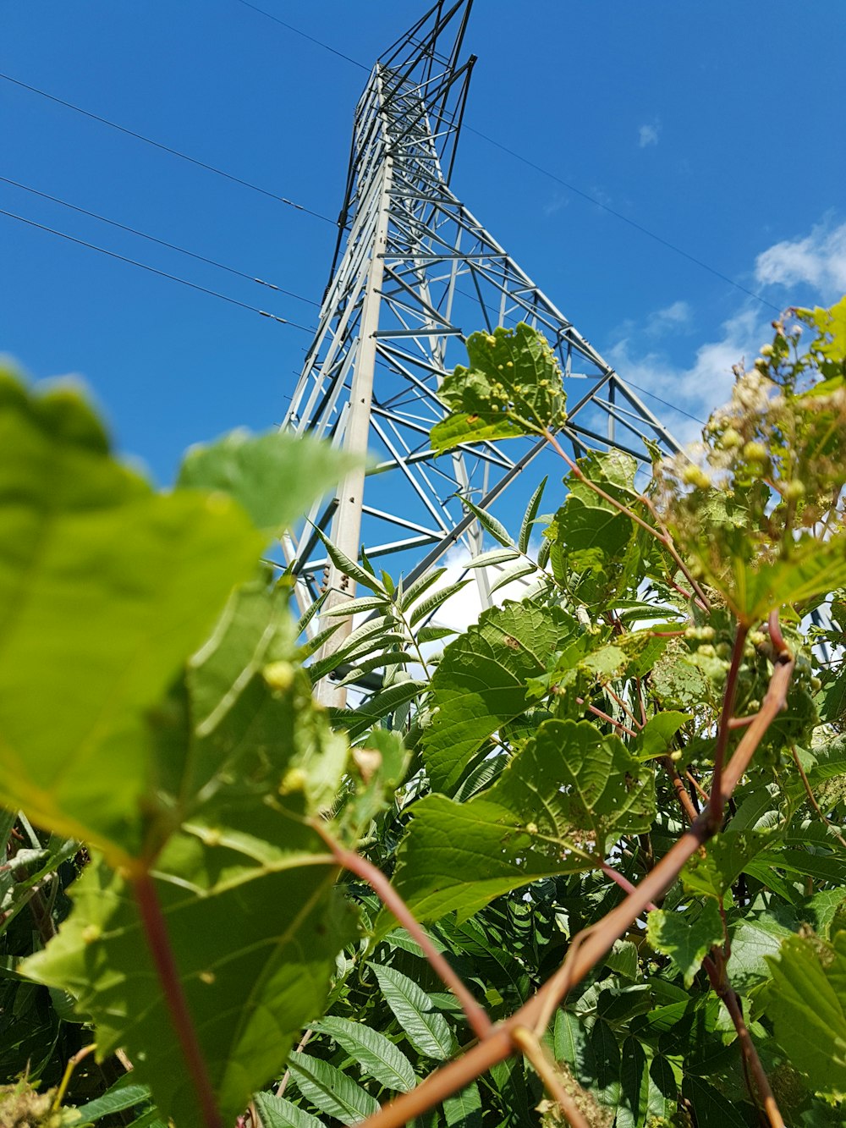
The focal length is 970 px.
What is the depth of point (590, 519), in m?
0.417
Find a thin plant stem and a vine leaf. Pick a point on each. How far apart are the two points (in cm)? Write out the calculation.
Thin plant stem: at (411, 927), depth ≈ 18.8 cm
Vine leaf: at (526, 822), depth ≈ 28.0 cm
Offset across the image ≈ 3.2 cm
Depth offset = 28.0 − 18.8 = 9.2 cm
Distance = √(offset across the image² + depth offset²) = √(3.2² + 9.2²) = 9.7 cm
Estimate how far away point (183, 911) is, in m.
0.195
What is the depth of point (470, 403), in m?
0.378
